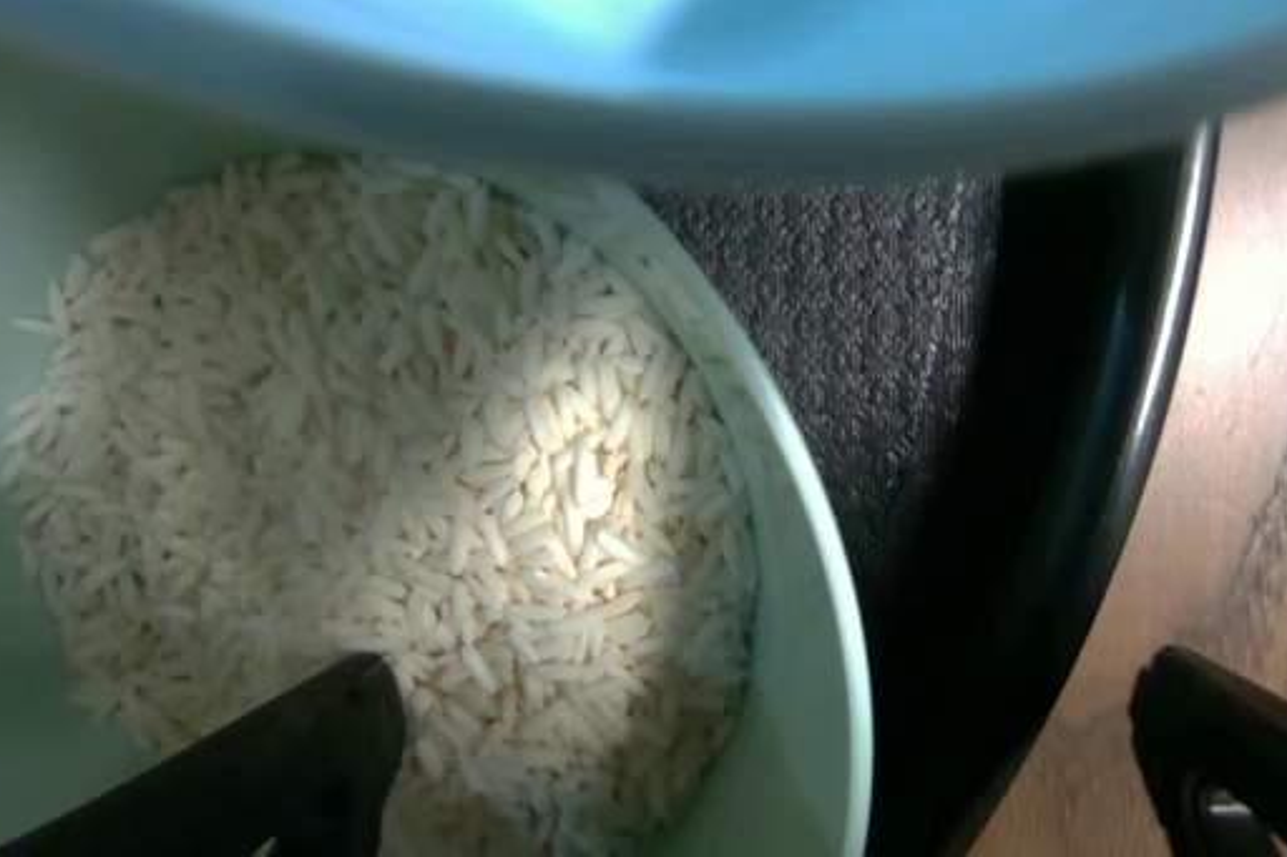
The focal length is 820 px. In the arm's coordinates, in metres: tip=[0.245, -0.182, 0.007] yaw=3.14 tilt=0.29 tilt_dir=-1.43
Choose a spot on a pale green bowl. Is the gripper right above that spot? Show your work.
Pale green bowl: at (36, 214)
Where the gripper would land: (761, 694)
Offset right in the image: about -0.081 m
Offset up in the image: about 0.055 m
Image right, in the arm's axes = (cos(yaw), sin(yaw)) = (cos(3.14), sin(3.14)) = (-1.000, 0.002)
Image up, in the arm's axes = (-sin(yaw), cos(yaw)) = (-0.002, -1.000)
Move = offset right * image right + offset up * image up = -0.081 * (-1.000, 0.002) + 0.055 * (-0.002, -1.000) = (0.081, -0.055) m
Goal = tip + move = (0.245, -0.182) + (0.081, -0.055) = (0.326, -0.237) m
Distance to move = sqrt(0.081^2 + (-0.055)^2) = 0.098 m
Lined up (within 0.02 m)? 0.098 >= 0.02, so no
